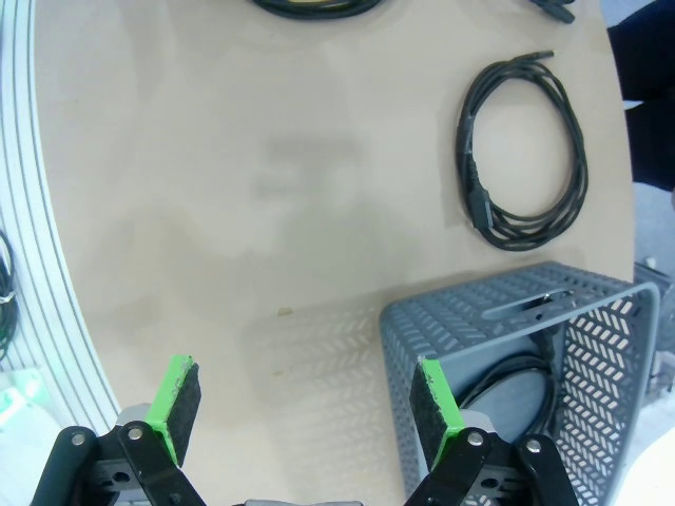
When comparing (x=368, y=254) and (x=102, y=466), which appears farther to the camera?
(x=368, y=254)

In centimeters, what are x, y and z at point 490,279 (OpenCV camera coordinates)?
(13.5, 1.3, 30.3)

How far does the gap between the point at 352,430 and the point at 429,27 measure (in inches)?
14.77

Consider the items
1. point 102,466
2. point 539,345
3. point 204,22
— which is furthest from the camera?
point 539,345

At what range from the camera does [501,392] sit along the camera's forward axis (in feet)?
1.08

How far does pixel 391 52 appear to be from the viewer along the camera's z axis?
0.928 feet

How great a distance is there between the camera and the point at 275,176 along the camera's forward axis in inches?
11.10

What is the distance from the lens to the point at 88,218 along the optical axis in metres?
0.26

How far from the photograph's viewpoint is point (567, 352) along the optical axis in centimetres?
32.8

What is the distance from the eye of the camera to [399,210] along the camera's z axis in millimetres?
309

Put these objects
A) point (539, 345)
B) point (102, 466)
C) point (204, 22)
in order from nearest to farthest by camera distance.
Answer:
point (102, 466), point (204, 22), point (539, 345)

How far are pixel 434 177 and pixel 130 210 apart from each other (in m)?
0.24

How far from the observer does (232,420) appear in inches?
12.85

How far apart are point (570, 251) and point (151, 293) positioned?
0.36 meters

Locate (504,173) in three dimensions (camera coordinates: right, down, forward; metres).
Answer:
(0.147, -0.076, 0.293)

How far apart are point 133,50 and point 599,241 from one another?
16.75 inches

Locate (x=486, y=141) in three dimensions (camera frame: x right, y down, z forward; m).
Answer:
(0.131, -0.102, 0.290)

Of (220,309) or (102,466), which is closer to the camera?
(102,466)

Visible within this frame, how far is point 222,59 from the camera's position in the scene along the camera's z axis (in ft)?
0.81

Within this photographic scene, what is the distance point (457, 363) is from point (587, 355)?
0.432 ft

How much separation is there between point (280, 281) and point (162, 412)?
0.21 m

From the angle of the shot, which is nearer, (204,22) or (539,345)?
(204,22)

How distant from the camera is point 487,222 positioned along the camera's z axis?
28.6 cm
